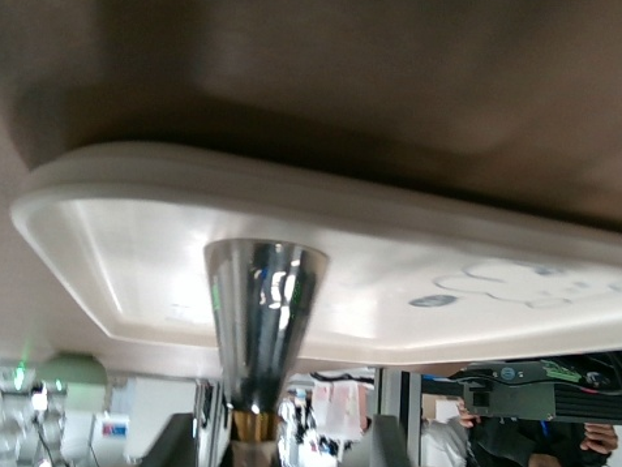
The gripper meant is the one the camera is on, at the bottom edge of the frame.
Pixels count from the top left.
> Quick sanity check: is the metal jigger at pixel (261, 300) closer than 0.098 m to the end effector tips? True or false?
true
